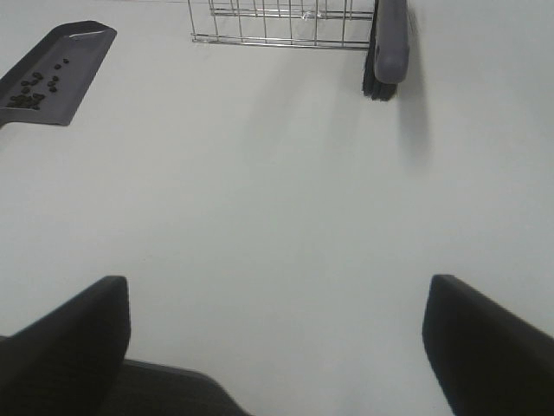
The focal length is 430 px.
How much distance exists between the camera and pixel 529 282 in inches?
14.14

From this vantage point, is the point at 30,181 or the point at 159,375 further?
the point at 30,181

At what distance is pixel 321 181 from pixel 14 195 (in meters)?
0.32

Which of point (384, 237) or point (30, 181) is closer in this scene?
point (384, 237)

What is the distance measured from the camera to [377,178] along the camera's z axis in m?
0.44

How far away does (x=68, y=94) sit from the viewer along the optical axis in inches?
21.88

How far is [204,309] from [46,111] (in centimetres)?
34.4

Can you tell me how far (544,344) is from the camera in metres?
0.08

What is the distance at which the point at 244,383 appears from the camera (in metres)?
0.32

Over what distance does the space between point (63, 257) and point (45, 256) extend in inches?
0.70

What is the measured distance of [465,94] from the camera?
20.51 inches

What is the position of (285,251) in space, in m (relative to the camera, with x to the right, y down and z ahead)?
(0.007, 0.053, 0.391)

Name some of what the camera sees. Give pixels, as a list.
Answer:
- brush (389, 38)
- wire rack (278, 22)

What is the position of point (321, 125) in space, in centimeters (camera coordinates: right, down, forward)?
(5.1, -7.8, 49.9)

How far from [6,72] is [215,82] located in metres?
0.29

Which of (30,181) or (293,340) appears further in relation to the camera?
(30,181)

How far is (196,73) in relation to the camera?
57.7 centimetres

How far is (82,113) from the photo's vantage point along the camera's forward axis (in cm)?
53.1
